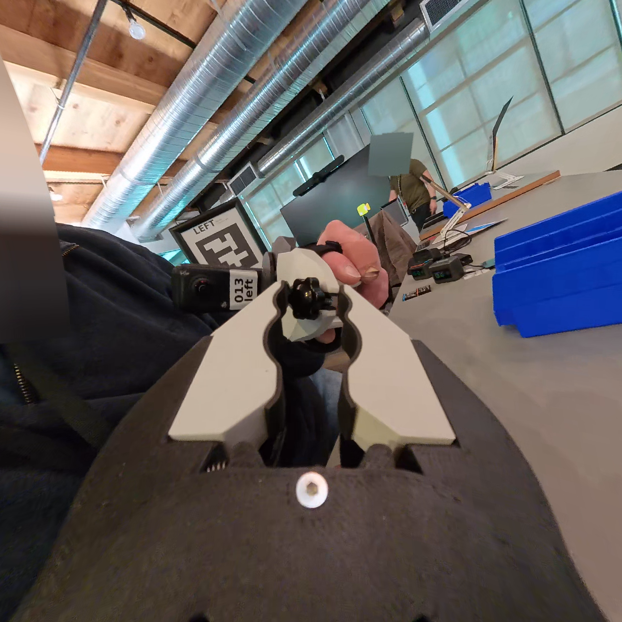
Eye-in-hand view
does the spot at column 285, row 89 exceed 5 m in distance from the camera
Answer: No.
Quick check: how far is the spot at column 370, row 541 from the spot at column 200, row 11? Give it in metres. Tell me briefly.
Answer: Somewhere around 3.99 m.
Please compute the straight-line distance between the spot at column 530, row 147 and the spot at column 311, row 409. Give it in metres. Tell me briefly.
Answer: My estimate is 5.39 m.
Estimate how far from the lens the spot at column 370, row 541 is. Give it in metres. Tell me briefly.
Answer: Estimated at 0.04 m.
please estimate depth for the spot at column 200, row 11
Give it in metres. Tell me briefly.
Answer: Roughly 2.52 m from the viewpoint.
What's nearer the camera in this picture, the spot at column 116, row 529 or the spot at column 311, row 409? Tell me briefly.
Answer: the spot at column 116, row 529
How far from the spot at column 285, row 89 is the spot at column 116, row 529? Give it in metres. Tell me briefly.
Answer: That's roughly 3.87 m.
